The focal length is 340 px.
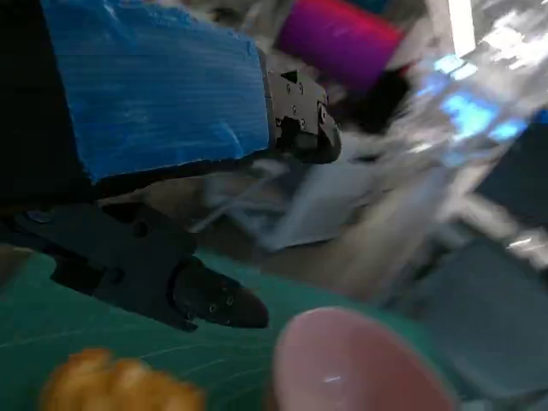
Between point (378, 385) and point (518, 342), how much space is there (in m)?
0.890

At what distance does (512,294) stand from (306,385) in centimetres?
95.4

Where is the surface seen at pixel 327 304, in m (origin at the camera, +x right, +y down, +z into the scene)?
(0.089, 0.157, 0.546)

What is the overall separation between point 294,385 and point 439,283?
96.0 centimetres

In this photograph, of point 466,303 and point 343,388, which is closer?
point 343,388

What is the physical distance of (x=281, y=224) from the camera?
155.3cm

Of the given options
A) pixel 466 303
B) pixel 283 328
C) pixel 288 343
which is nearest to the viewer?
pixel 288 343

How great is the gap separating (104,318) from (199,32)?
0.332 meters

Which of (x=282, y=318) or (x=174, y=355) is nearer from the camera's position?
(x=174, y=355)

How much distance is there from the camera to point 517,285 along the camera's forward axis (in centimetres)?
100.2

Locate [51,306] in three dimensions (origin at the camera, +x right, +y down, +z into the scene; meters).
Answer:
(-0.204, 0.091, 0.306)

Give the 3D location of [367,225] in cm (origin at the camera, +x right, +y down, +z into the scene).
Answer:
(59.8, 11.3, 211.9)

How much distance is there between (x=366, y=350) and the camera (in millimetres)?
372

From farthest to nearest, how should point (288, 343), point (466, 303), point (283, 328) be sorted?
point (466, 303) > point (283, 328) > point (288, 343)

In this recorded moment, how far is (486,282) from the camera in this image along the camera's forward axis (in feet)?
3.435

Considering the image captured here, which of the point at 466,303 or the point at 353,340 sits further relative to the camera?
the point at 466,303

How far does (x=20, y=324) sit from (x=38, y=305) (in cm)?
2.3

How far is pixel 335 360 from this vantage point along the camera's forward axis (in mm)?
372

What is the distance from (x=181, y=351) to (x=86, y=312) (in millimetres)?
99

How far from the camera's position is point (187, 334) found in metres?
0.358

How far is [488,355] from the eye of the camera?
102.2 centimetres

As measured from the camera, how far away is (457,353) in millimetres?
1075

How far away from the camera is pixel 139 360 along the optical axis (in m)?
0.308
